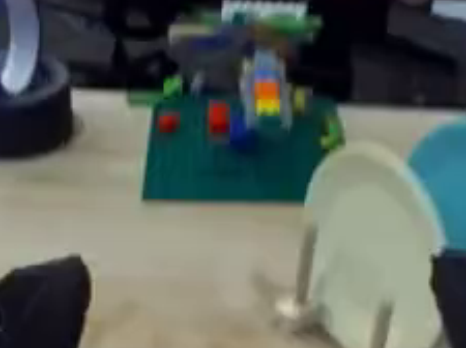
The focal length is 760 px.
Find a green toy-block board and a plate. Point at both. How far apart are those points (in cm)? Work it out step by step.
Green toy-block board: at (197, 170), depth ≈ 57.4 cm
Plate: at (373, 216), depth ≈ 38.7 cm
Offset across the image ≈ 10.9 cm
Depth offset = 57.4 − 38.7 = 18.7 cm
Distance = √(offset across the image² + depth offset²) = √(10.9² + 18.7²) = 21.6 cm
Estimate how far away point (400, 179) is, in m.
0.360
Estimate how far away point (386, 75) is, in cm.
272.9
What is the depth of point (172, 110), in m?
0.645
